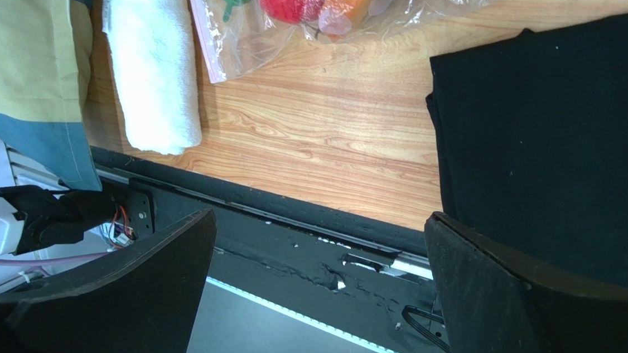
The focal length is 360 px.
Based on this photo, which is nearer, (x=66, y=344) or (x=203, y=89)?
(x=66, y=344)

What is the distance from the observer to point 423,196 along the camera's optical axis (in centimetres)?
34.3

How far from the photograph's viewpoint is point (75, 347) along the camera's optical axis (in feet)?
0.218

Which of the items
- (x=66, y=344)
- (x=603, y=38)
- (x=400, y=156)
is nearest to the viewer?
(x=66, y=344)

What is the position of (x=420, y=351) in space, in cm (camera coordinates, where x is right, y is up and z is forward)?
(11.8, -19.2, 39.2)

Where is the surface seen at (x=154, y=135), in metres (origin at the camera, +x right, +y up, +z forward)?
(-0.176, 0.045, 0.399)

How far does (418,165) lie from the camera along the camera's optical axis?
33.6 centimetres

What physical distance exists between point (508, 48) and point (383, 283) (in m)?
0.257

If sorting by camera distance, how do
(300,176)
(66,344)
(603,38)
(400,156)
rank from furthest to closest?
(300,176), (400,156), (603,38), (66,344)

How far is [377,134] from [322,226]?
0.424 ft

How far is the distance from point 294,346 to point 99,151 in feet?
1.393

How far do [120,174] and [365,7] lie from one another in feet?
1.551

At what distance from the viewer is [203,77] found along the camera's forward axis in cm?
42.5

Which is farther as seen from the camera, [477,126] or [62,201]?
[62,201]

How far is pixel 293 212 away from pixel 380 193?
11.3cm

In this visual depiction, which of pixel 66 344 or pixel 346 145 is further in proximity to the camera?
pixel 346 145

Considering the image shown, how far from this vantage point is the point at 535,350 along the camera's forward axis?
7.0 cm

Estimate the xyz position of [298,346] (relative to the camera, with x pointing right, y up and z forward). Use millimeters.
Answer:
(-21, -229, 483)

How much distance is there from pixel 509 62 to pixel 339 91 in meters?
0.148

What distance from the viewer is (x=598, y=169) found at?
0.842 feet

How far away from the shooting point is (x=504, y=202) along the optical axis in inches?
11.48

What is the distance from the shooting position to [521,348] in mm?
75

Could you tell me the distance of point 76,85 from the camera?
1.458 ft
